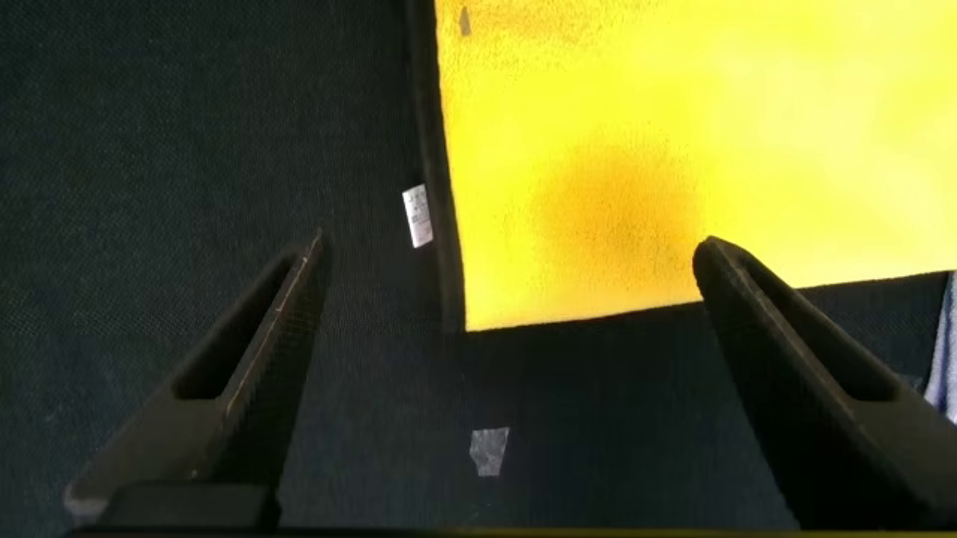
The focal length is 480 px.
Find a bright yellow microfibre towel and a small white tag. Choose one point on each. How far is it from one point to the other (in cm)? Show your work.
Bright yellow microfibre towel: at (666, 121), depth ≈ 18.7 cm
Small white tag: at (413, 196), depth ≈ 20.5 cm
Offset in the image plane ≈ 10.4 cm
Depth offset = 20.5 − 18.7 = 1.8 cm
Total distance = √(offset in the image plane² + depth offset²) = √(10.4² + 1.8²) = 10.6 cm
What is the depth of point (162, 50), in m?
0.187
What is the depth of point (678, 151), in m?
0.189
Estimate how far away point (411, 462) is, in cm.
23.2
